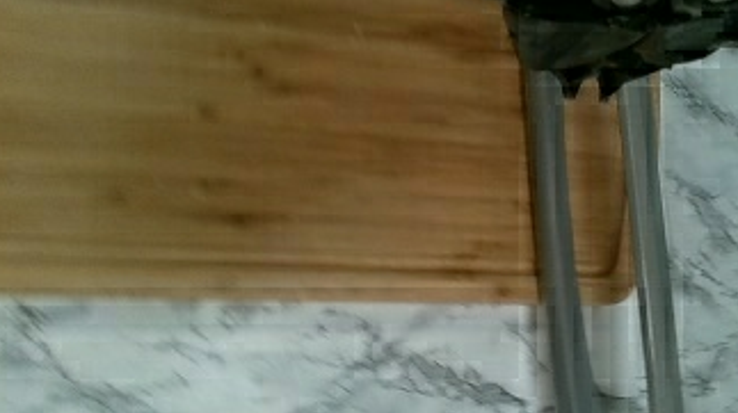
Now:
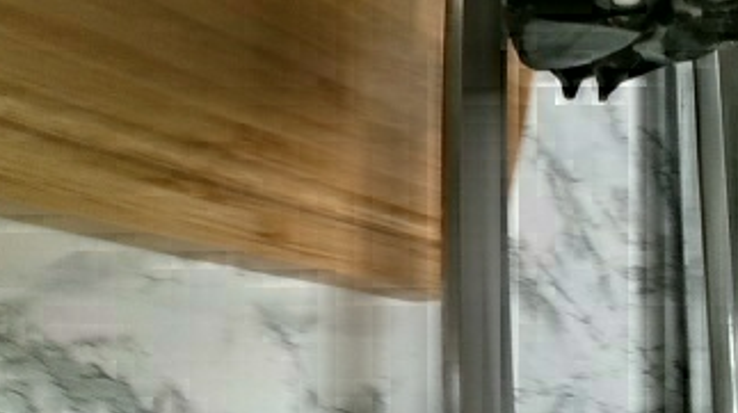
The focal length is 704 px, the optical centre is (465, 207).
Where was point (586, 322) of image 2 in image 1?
[735, 297]
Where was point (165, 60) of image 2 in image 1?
[439, 217]
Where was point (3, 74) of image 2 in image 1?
[378, 246]
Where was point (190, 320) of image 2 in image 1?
[474, 335]
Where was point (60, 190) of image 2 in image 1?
[408, 291]
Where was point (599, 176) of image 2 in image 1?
[736, 188]
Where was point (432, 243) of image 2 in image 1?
[598, 273]
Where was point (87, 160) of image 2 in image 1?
[416, 274]
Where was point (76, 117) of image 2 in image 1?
[408, 256]
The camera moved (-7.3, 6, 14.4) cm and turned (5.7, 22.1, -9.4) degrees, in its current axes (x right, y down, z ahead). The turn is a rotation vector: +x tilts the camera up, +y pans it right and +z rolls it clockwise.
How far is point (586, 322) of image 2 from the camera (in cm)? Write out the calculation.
Match in image 1: (735, 297)
Lens distortion: small
With the camera's turn undone = (735, 297) rotated by (-5.7, -22.1, 9.4) degrees = (432, 381)
Disparity in x = 432 - 586 = -154 px
Pixels from centre = 432 - 465 = -33 px
Depth = (focal length × move right - pixels from centre × move ahead) / disparity = (704 × (-7.3) - (-33) × 14.4) / (-154) = (-5139.2 - (-475.2)) / (-154) = -4664 / (-154) = 30.3 cm
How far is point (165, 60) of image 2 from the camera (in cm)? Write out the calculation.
Match in image 1: (439, 217)
Lens distortion: small
With the camera's turn undone = (439, 217) rotated by (-5.7, -22.1, 9.4) degrees = (141, 263)
Disparity in y = 263 - 60 = 203 px
Pixels from centre = 263 - 207 = 56 px
Depth = (focal length × move down - pixels from centre × move ahead) / disparity = (704 × 6 - 56 × 14.4) / 203 = (4224 - 806.4) / 203 = 3417.6 / 203 = 16.8 cm
